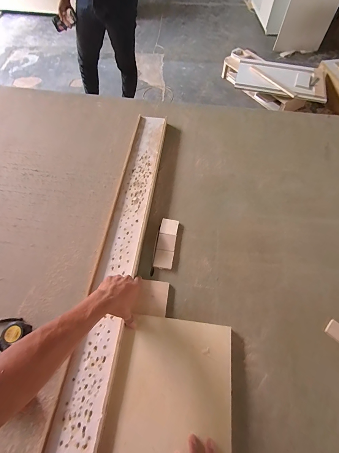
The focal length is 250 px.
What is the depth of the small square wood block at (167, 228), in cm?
74.0
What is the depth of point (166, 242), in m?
0.71
